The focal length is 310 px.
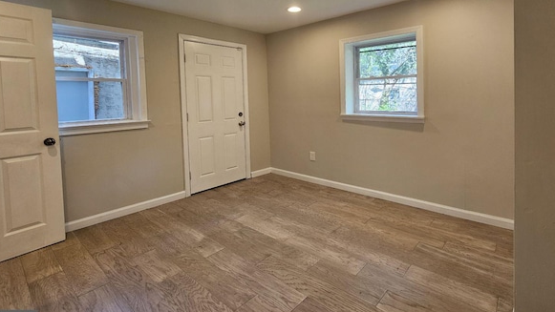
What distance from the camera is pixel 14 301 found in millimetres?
1922

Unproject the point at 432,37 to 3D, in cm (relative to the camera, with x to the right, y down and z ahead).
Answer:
(157, -120, 303)

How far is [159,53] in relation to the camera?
3540mm

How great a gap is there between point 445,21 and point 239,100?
276cm

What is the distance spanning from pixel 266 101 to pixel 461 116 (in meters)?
2.83

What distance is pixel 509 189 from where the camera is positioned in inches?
107

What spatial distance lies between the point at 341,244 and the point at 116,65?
9.71 feet

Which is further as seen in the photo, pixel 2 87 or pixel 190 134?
pixel 190 134

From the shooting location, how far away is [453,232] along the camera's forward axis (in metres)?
2.71

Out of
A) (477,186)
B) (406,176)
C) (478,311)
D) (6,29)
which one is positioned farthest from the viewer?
(406,176)

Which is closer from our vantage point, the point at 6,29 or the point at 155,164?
the point at 6,29

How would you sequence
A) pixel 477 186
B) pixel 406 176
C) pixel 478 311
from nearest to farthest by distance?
pixel 478 311
pixel 477 186
pixel 406 176

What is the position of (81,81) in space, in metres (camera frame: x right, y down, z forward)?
(-1.93, -0.73, 3.07)

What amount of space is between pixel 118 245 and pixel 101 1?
2.36 meters

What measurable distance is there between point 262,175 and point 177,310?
126 inches

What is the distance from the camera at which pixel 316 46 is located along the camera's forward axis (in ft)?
13.4

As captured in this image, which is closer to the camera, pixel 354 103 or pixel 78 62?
pixel 78 62

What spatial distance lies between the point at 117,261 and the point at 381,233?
2208mm

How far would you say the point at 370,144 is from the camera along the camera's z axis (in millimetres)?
3704

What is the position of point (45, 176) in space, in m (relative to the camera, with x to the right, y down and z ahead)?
(-1.94, 0.17, 2.62)

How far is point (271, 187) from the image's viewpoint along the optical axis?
425cm

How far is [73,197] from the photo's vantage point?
3003 millimetres

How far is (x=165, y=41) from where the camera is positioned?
3583 millimetres
